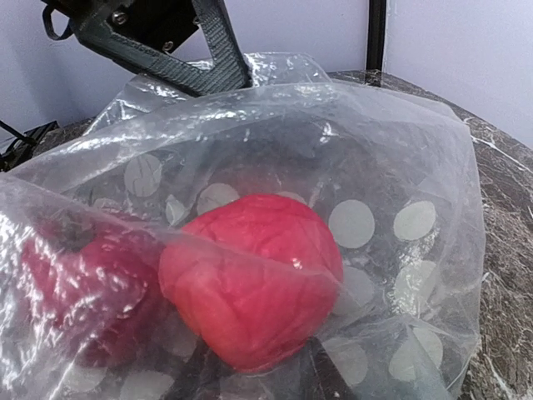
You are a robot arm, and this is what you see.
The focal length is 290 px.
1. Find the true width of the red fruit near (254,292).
It measures about 56 mm.
